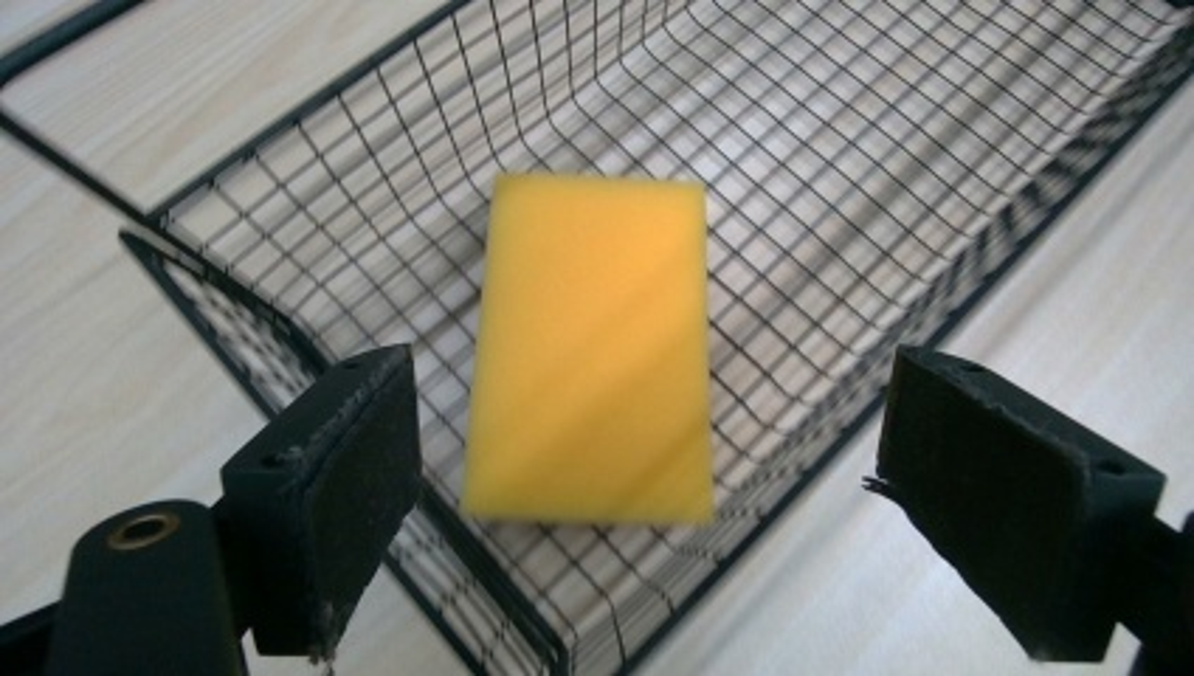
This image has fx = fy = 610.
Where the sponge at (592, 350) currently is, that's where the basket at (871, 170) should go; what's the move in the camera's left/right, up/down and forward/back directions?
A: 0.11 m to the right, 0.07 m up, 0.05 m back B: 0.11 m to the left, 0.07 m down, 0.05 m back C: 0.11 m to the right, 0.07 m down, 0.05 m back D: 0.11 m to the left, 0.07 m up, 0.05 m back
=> B: 0.11 m to the left, 0.07 m down, 0.05 m back
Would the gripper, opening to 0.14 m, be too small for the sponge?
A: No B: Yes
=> A: No
